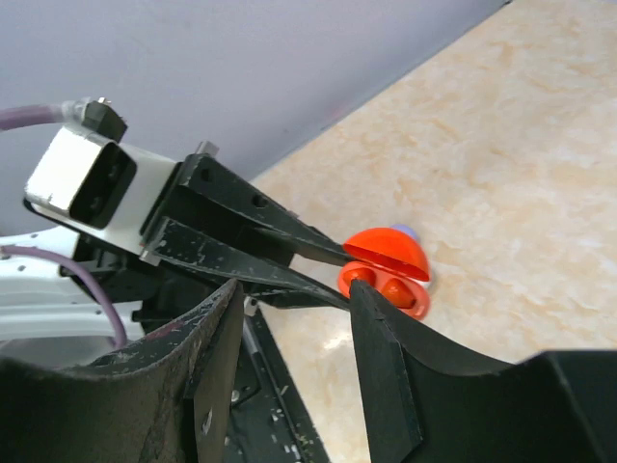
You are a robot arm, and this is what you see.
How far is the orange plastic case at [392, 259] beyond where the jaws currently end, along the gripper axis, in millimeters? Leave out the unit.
25
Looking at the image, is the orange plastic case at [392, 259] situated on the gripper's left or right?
right
